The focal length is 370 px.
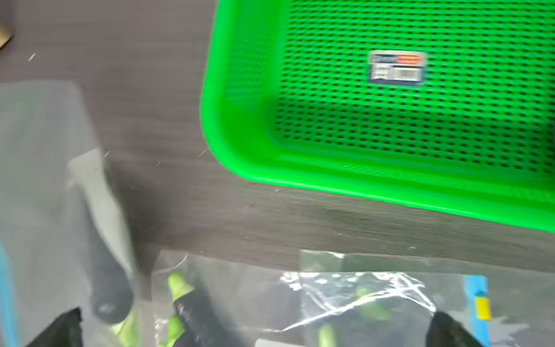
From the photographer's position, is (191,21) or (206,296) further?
(191,21)

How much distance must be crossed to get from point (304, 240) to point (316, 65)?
0.578 feet

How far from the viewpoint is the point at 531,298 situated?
0.334 m

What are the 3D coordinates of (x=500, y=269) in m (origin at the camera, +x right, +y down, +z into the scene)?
(0.189, 0.073, 0.339)

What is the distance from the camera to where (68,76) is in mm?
493

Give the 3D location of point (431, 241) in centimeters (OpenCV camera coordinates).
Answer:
(14.4, 5.7, 36.7)

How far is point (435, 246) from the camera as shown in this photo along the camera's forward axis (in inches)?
14.41

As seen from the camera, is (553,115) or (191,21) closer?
(553,115)

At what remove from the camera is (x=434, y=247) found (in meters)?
0.366

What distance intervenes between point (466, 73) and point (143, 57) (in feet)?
1.248

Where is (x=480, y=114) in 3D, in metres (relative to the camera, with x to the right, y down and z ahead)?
(0.193, -0.054, 0.359)

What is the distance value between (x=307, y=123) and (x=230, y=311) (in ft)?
0.666

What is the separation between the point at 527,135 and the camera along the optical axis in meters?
0.351

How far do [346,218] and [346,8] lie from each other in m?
0.212

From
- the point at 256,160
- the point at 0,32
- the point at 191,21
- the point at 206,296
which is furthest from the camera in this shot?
the point at 0,32

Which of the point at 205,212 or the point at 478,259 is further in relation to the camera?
the point at 205,212

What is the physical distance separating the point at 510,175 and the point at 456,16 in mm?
153

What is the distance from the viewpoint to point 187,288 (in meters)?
0.412

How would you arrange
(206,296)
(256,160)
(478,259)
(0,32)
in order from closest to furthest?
(256,160) < (478,259) < (206,296) < (0,32)

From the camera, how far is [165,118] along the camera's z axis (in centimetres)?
45.0

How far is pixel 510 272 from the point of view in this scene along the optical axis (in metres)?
0.337

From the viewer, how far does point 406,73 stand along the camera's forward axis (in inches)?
14.81

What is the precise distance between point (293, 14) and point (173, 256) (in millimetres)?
295
